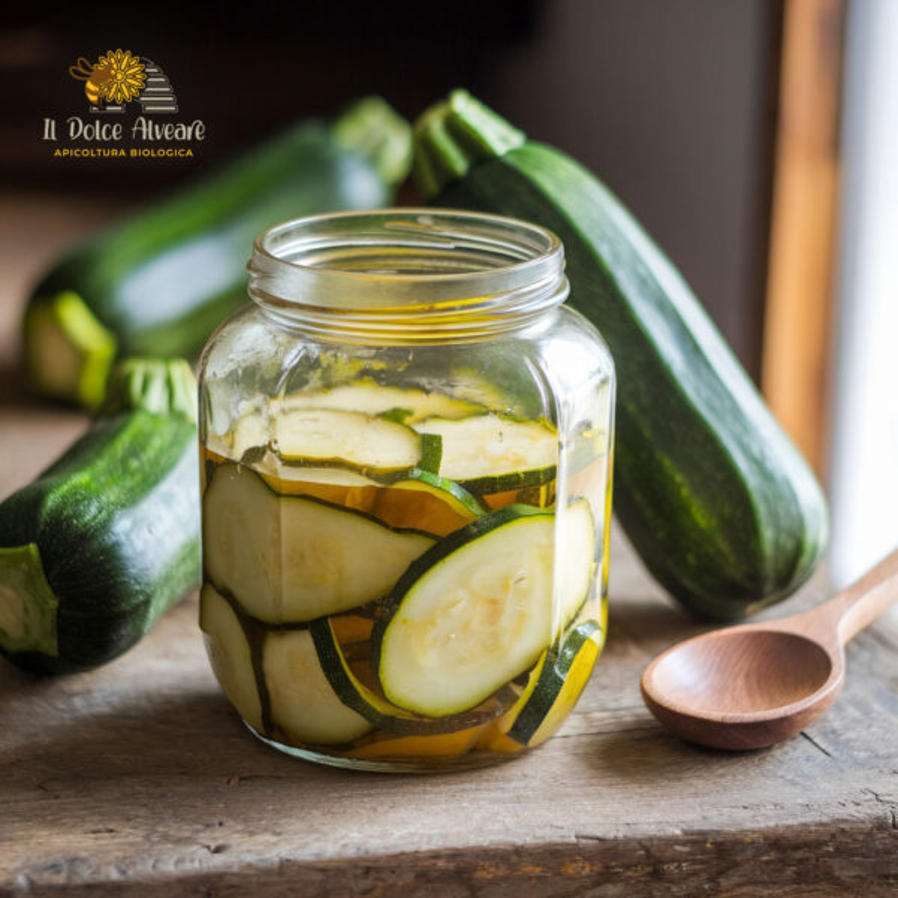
<question>what depth is point (855,764) at</question>
<answer>~0.509 m</answer>
<question>Tell me the distance from the viewpoint to point (165,436).</question>
<answer>~0.589 m</answer>
<question>what depth is the whole green zucchini seen at (666,374) at</question>
<answer>~0.562 m</answer>
<question>What's the camera's distance to the glass jar seen at (407,491)?</question>
<answer>~0.467 m</answer>
<question>I need to know if the round zucchini slice seen at (298,551) is closer than 0.66 m to the camera. Reply YES or NO.</question>
<answer>YES</answer>
<question>Please report the distance between the lens and the spoon bowl seen at (741,687).</question>
<answer>~0.525 m</answer>
